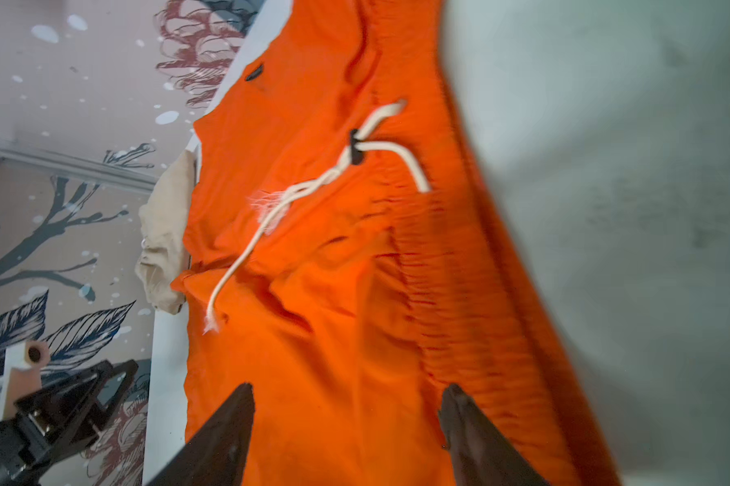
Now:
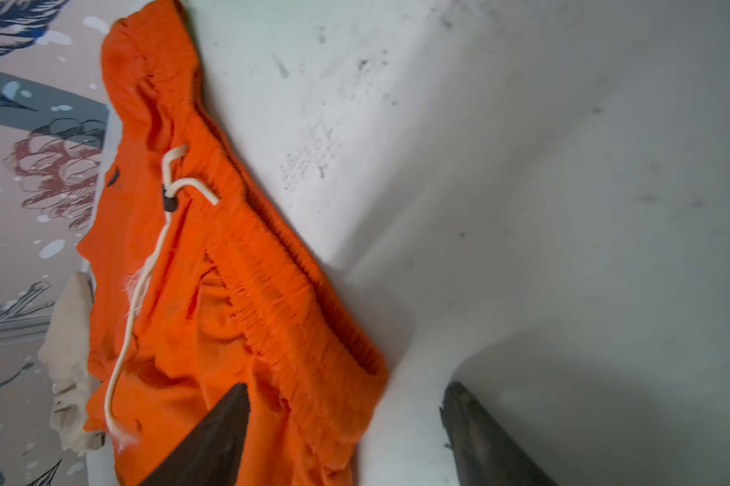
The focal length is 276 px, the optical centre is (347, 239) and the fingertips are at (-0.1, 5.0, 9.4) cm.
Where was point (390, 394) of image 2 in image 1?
out of view
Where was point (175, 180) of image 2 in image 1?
[378, 138]
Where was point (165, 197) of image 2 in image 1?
[353, 146]
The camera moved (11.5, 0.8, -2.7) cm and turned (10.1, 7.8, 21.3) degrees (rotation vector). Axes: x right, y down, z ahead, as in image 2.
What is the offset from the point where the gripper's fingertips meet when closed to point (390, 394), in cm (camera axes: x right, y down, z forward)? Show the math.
Match in image 1: out of view, so can't triangulate
Depth by eye: about 11.4 cm
Right of the camera: about 1.7 cm
Down from the camera: about 6.0 cm
From the fingertips = (right, down, depth) - fingertips = (1.7, 6.0, 11.4) - (-0.1, 5.0, 9.4) = (1.8, 1.0, 2.0) cm
Is that point where the fingertips would close? maybe
